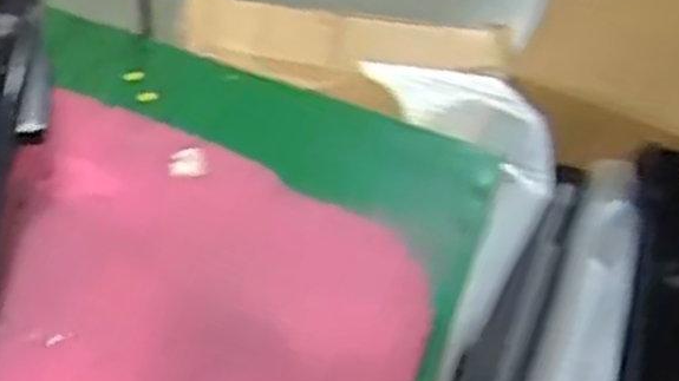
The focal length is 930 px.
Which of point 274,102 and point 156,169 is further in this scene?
point 274,102

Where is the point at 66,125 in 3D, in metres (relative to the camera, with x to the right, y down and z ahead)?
(-0.138, -0.034, 0.464)

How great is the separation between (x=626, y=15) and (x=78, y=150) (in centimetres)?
75.7

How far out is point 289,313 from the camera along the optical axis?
1.350ft

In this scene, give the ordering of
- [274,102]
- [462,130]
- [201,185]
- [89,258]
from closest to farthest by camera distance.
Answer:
[89,258]
[201,185]
[274,102]
[462,130]

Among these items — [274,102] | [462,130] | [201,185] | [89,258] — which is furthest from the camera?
[462,130]

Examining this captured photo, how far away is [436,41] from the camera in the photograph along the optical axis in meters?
1.59

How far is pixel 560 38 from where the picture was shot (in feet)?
3.55

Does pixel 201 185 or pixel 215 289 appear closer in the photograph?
pixel 215 289

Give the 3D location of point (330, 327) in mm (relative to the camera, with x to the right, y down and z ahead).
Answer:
(-5, 60, 412)

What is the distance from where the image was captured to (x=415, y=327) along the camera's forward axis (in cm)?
42.1

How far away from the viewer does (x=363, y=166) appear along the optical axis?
1.669ft

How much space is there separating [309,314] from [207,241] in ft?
0.20

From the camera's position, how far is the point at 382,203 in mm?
500

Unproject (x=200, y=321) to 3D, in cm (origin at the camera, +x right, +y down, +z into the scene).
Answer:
(-6.0, 5.6, 39.6)

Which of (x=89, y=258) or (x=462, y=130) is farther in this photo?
(x=462, y=130)

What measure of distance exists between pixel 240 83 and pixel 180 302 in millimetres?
172

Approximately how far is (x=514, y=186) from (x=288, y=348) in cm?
53.7

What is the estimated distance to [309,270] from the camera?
43.0 centimetres

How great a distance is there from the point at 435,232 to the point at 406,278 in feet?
0.18

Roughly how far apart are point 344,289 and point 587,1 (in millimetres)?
702

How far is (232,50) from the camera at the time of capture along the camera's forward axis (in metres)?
1.45

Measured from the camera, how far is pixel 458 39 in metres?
1.56
